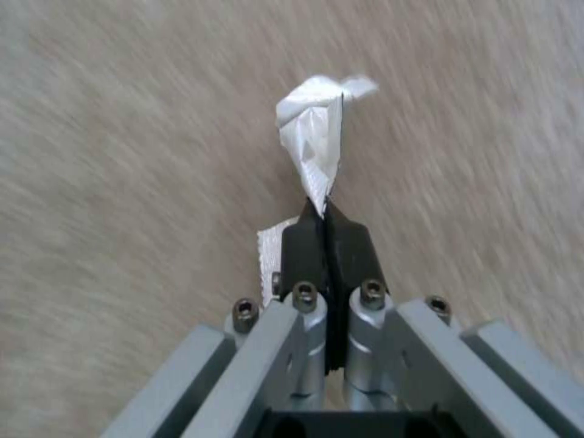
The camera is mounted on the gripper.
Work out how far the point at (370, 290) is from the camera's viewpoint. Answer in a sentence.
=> The point at (370, 290) appears at a camera distance of 9.6 cm.
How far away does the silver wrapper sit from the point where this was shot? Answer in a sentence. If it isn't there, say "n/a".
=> From where the picture was taken, the silver wrapper is about 13.0 cm away.
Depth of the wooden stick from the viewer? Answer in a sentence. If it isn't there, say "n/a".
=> n/a
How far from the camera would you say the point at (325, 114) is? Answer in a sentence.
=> The depth of the point at (325, 114) is 12.9 cm.
